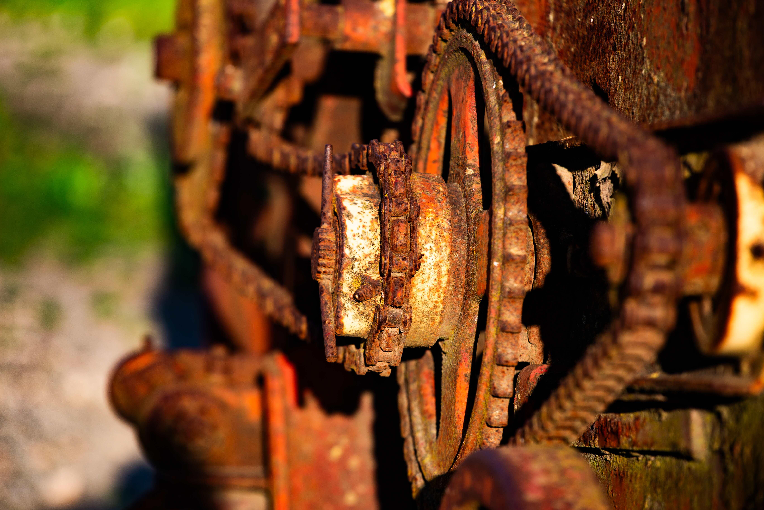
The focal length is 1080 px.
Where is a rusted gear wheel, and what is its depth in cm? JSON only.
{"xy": [477, 168], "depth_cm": 74.0}
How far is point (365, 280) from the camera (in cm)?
68.7
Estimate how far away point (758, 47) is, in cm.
58.3
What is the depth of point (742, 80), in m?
0.592
